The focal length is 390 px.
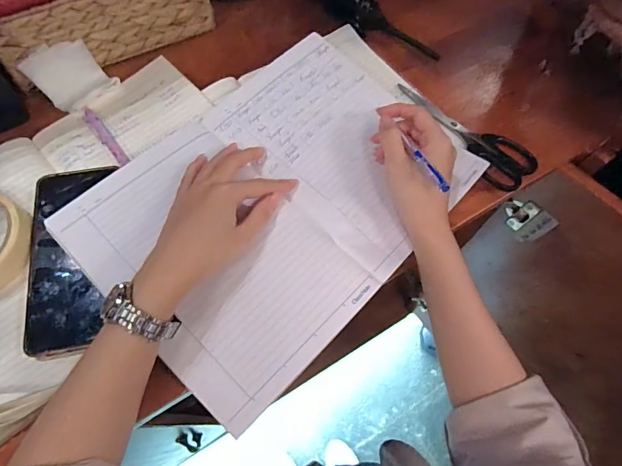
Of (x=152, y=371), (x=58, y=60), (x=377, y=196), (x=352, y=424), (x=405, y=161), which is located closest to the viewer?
(x=152, y=371)

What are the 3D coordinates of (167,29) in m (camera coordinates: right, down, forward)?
(-0.171, -0.243, 0.465)

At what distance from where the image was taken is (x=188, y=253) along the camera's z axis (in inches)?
11.70

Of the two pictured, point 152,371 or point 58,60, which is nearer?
point 152,371

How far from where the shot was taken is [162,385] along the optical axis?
313 mm

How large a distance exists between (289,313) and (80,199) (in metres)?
0.215

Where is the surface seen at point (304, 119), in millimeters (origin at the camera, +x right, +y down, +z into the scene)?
(-7, -118, 404)

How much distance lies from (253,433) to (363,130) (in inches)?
43.49

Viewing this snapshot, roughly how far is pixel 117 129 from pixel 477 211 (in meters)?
0.382

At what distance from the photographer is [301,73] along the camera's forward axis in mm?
423

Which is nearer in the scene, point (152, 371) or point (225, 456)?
point (152, 371)

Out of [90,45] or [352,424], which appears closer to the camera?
[90,45]

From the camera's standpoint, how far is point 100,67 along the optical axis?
45.1 centimetres

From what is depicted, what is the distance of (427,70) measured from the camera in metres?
0.489

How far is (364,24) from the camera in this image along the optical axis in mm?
482

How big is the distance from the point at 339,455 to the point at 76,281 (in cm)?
101.8

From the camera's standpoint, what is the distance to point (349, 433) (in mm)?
1153

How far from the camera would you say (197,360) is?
1.023 feet

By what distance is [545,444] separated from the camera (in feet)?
0.930

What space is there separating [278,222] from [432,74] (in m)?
0.293

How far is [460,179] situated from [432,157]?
2.69 inches

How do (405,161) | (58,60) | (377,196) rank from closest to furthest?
(405,161) < (377,196) < (58,60)

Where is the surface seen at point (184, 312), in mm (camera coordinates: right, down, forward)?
(-103, 65, 317)
